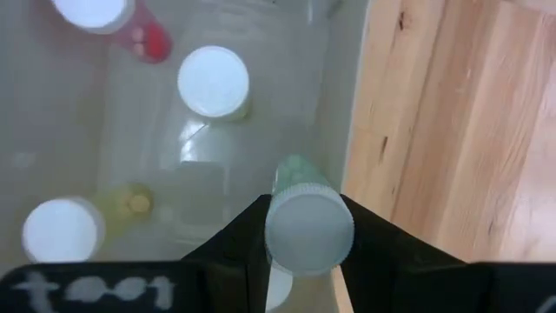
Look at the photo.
hand lined up w/ the white round cap at 213,75 to within 30 mm? Answer yes or no.
no
If the end effector travels 20 mm straight along where it's pointed, does it stop short of the white round cap at 213,75? Answer yes or no.
no
